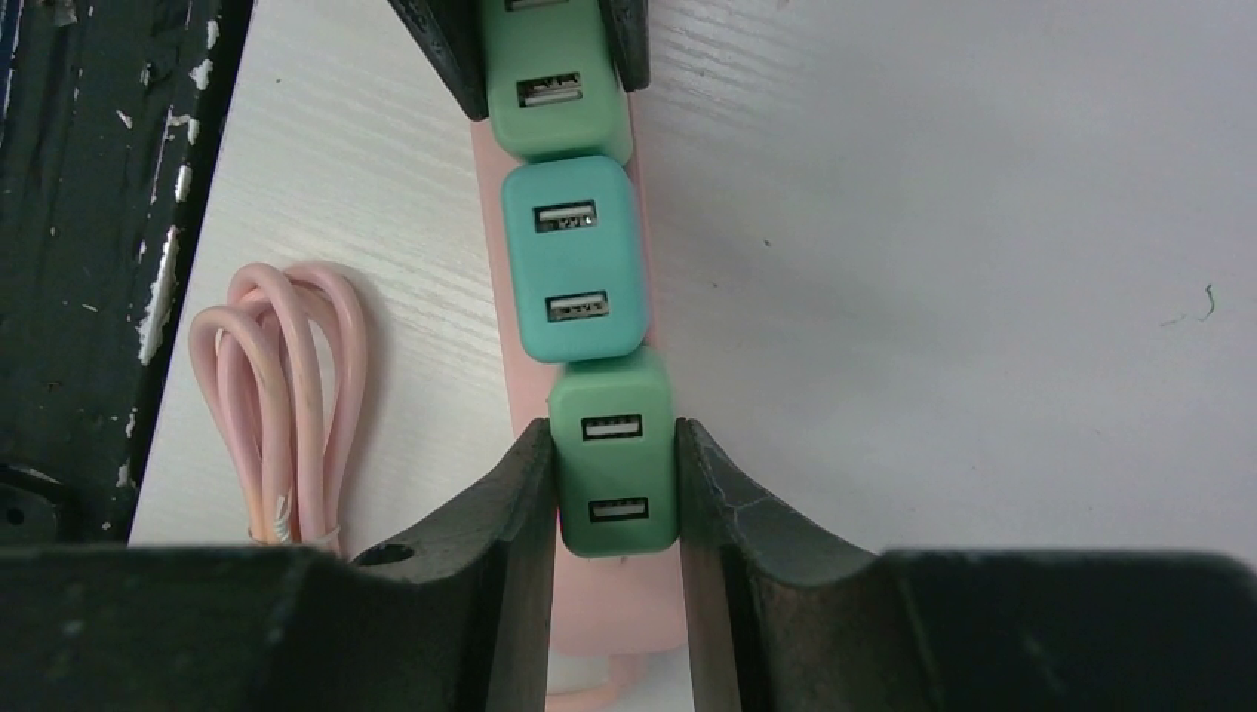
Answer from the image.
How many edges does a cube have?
A cube has twelve edges.
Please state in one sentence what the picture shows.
The picture shows dark gripper fingers around green blocks with USB-style ports, which sit in a row with a teal one on a pink strip, beside a bundled pink cord on a pale surface.
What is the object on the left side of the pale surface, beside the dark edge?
It is a looped and bundled pink cord.
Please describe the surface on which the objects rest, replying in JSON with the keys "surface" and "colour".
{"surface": "flat tabletop", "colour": "whitish grey"}
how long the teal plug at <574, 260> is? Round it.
Roughly 4 cm.
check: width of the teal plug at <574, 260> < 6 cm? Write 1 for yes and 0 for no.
1
